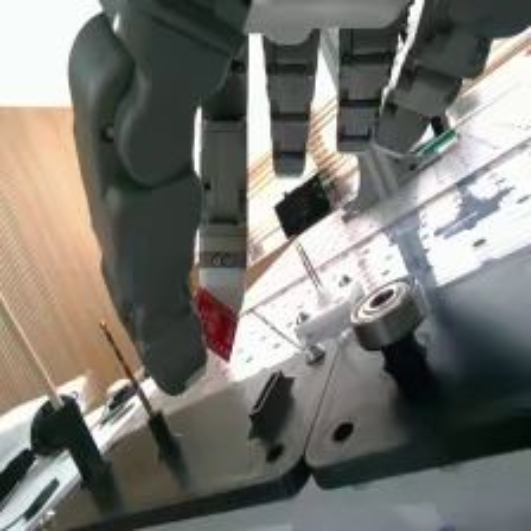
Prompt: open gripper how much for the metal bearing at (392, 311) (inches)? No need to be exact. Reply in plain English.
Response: The estimated width of the metal bearing at (392, 311) is 1 in.

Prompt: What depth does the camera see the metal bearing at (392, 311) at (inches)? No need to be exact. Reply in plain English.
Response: Looking through the camera, the metal bearing at (392, 311) is about 4 in away.

